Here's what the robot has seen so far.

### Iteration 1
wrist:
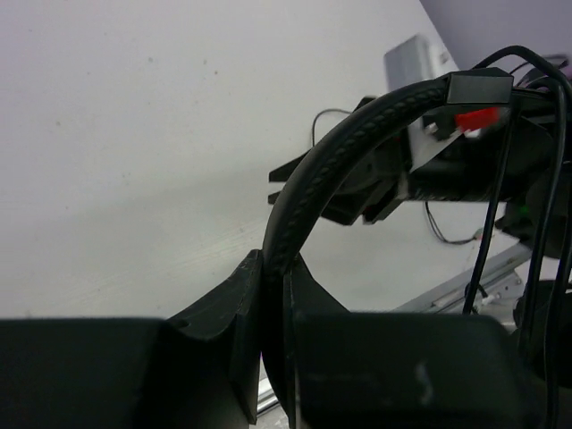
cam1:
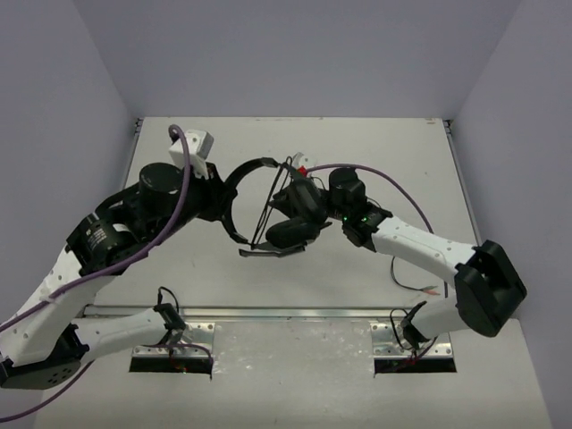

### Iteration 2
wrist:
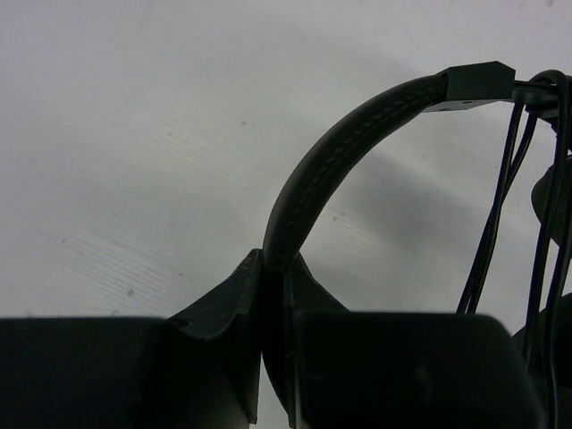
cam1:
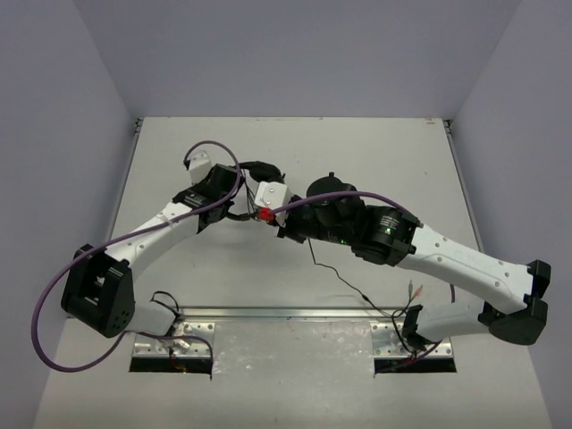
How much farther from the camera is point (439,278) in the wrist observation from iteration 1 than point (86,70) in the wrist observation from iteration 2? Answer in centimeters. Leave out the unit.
34.1
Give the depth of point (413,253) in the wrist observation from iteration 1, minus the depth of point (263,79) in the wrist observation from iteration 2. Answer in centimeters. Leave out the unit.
32.8
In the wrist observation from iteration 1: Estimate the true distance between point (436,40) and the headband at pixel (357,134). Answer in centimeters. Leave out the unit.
83.7
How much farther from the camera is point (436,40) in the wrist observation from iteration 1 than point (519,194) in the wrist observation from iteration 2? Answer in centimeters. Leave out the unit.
48.6
